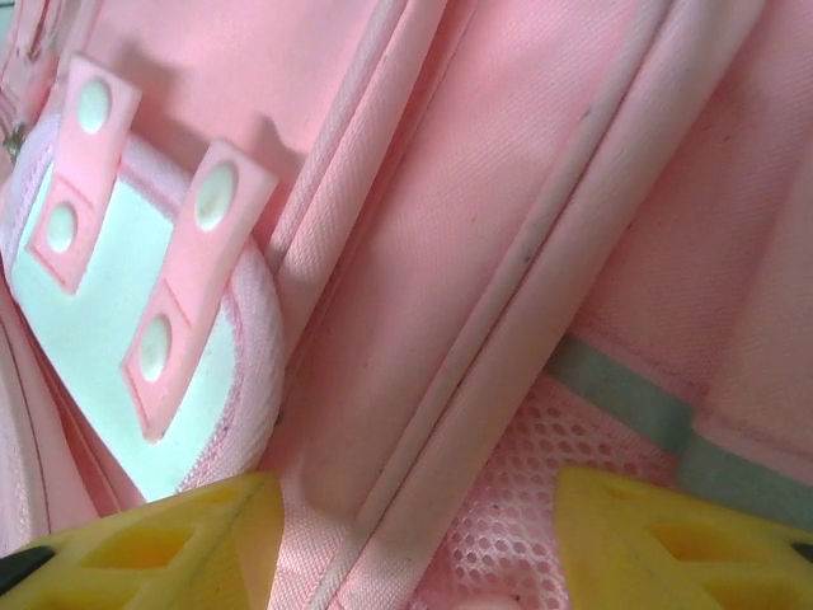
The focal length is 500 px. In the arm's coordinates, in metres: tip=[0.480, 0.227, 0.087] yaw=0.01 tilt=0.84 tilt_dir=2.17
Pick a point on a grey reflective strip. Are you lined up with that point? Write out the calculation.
Grey reflective strip: pixel (579, 367)
Where the gripper would land if lowered straight down: (417, 495)
Error right in the image ≈ 0.030 m
Error up in the image ≈ 0.022 m
Image right, in the arm's axes = (cos(yaw), sin(yaw)) = (cos(0.01), sin(0.01)) = (1.000, 0.010)
Image up, in the arm's axes = (-sin(yaw), cos(yaw)) = (-0.010, 1.000)
Move = error right × image right + error up × image up = 0.030 × (1.000, 0.010) + 0.022 × (-0.010, 1.000) = (0.030, 0.022) m
New position = tip + move = (0.480, 0.227) + (0.030, 0.022) = (0.510, 0.249) m
Distance to move = √(0.030² + 0.022²) = 0.037 m
Lined up (within 0.02 m)? 0.037 ≥ 0.02, so no
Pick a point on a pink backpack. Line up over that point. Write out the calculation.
Pink backpack: pixel (410, 257)
Where the gripper would land if lowered straight down: (417, 495)
Error right in the image ≈ 0.005 m
Error up in the image ≈ 0.042 m
Image right, in the arm's axes = (cos(yaw), sin(yaw)) = (cos(0.01), sin(0.01)) = (1.000, 0.010)
Image up, in the arm's axes = (-sin(yaw), cos(yaw)) = (-0.010, 1.000)
Move = error right × image right + error up × image up = 0.005 × (1.000, 0.010) + 0.042 × (-0.010, 1.000) = (0.005, 0.042) m
New position = tip + move = (0.480, 0.227) + (0.005, 0.042) = (0.485, 0.269) m
Distance to move = √(0.005² + 0.042²) = 0.042 m
Lined up already (within 0.02 m)? 0.042 ≥ 0.02, so no
